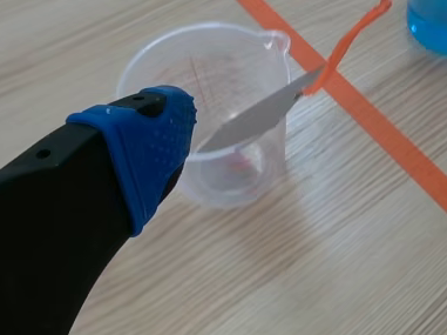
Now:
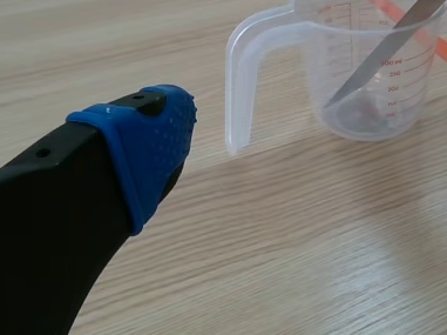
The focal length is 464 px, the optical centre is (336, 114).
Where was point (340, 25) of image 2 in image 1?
[185, 81]
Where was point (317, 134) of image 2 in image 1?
[182, 200]
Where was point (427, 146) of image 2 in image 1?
[293, 197]
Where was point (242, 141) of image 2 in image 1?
hidden
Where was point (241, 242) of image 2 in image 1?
out of view
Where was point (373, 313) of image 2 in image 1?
out of view
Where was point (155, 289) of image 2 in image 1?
out of view
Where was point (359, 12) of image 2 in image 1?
[203, 66]
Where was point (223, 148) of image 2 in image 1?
hidden
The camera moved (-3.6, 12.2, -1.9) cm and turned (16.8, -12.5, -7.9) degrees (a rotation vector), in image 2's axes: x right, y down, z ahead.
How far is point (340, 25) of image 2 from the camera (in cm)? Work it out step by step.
In image 1: (185, 81)
Lens distortion: small
Corrected for the turn = (185, 81) rotated by (-16.8, 12.5, 7.9) degrees = (286, 204)
Disparity in y = 204 - 25 = 179 px
Pixels from centre = 204 - 114 = 90 px
Depth = (focal length × move down - pixels from centre × move ahead) / disparity = (464 × 12.2 - 90 × (-1.9)) / 179 = (5660.8 - (-171)) / 179 = 5831.8 / 179 = 32.6 cm
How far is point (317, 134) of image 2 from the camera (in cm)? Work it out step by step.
In image 1: (182, 200)
Lens distortion: small
Corrected for the turn = (182, 200) rotated by (-16.8, 12.5, 7.9) degrees = (259, 328)
Disparity in y = 328 - 134 = 194 px
Pixels from centre = 328 - 114 = 214 px
Depth = (focal length × move down - pixels from centre × move ahead) / disparity = (464 × 12.2 - 214 × (-1.9)) / 194 = (5660.8 - (-406.6)) / 194 = 6067.4 / 194 = 31.3 cm
